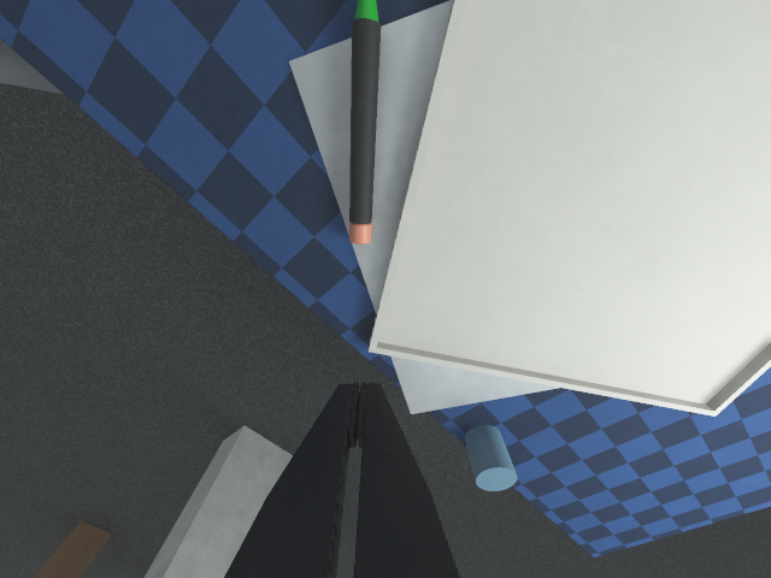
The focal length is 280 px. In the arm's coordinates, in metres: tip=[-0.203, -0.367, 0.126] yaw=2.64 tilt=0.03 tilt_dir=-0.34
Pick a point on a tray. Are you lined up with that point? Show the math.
Tray: pixel (593, 201)
Going straight down, the gripper lands at: (373, 286)
Offset right in the picture ≈ 0.138 m
Offset up in the picture ≈ 0.058 m
Picture right, in the arm's axes = (cos(yaw), sin(yaw)) = (cos(2.64), sin(2.64)) = (-0.877, 0.481)
Picture up, in the arm's axes = (-sin(yaw), cos(yaw)) = (-0.481, -0.877)
Move = offset right × picture right + offset up × picture up = 0.138 × (-0.877, 0.481) + 0.058 × (-0.481, -0.877) = (-0.149, 0.016) m
Target = tip + move = (-0.203, -0.367) + (-0.149, 0.016) = (-0.352, -0.351) m
Distance to move = √((-0.149)² + 0.016²) = 0.150 m
Lined up (within 0.02 m)? 0.150 ≥ 0.02, so no
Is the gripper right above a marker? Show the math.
Marker: pixel (363, 118)
Going straight down, the gripper lands at: (373, 286)
Offset right in the picture ≈ -0.002 m
Offset up in the picture ≈ 0.104 m
Picture right, in the arm's axes = (cos(yaw), sin(yaw)) = (cos(2.64), sin(2.64)) = (-0.877, 0.481)
Picture up, in the arm's axes = (-sin(yaw), cos(yaw)) = (-0.481, -0.877)
Move = offset right × picture right + offset up × picture up = -0.002 × (-0.877, 0.481) + 0.104 × (-0.481, -0.877) = (-0.048, -0.092) m
Target = tip + move = (-0.203, -0.367) + (-0.048, -0.092) = (-0.251, -0.459) m
Distance to move = √((-0.048)² + (-0.092)²) = 0.104 m
Lined up (within 0.02 m)? 0.104 ≥ 0.02, so no
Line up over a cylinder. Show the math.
Cylinder: pixel (489, 459)
Going straight down, the gripper lands at: (373, 286)
Offset right in the picture ≈ 0.097 m
Offset up in the picture ≈ -0.151 m
Picture right, in the arm's axes = (cos(yaw), sin(yaw)) = (cos(2.64), sin(2.64)) = (-0.877, 0.481)
Picture up, in the arm's axes = (-sin(yaw), cos(yaw)) = (-0.481, -0.877)
Move = offset right × picture right + offset up × picture up = 0.097 × (-0.877, 0.481) + (-0.151) × (-0.481, -0.877) = (-0.012, 0.179) m
Target = tip + move = (-0.203, -0.367) + (-0.012, 0.179) = (-0.215, -0.188) m
Distance to move = √((-0.012)² + 0.179²) = 0.179 m
Already lined up (within 0.02 m)? 0.179 ≥ 0.02, so no
